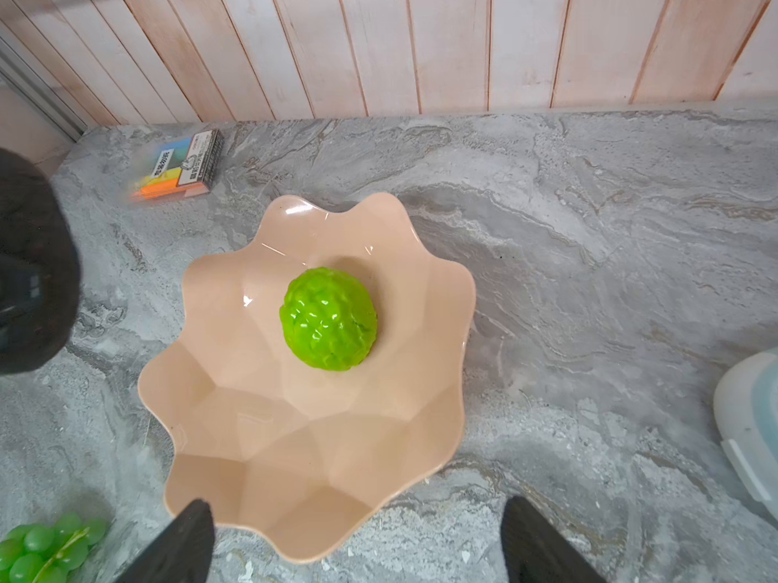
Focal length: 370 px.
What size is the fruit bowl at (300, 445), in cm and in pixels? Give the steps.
True size ≈ 23.7 cm
Edge pixels: (168, 478), (451, 262)
Size in pixels = √((451 − 168)² + (478 − 262)²) = 356 px
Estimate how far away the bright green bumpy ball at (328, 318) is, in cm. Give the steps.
True size ≈ 6.8 cm
Edge pixels: (318, 368), (339, 271)
Size in pixels = √((339 − 318)² + (368 − 271)²) = 99 px
Depth = focal length × true size ÷ size in pixels = 370 × 6.8 ÷ 99 = 25.4 cm
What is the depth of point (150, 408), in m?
0.277
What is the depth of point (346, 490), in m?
0.237
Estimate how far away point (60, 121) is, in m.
0.650
